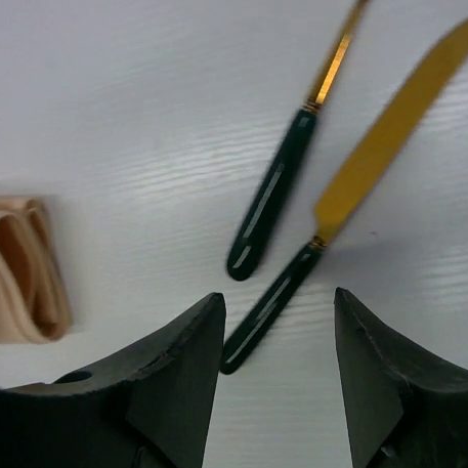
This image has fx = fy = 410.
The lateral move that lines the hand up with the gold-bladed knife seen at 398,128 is 48 mm right.
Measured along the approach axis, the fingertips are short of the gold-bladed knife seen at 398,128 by 61 mm.
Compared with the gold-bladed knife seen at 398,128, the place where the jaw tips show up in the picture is lower.
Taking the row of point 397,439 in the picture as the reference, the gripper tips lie above it.
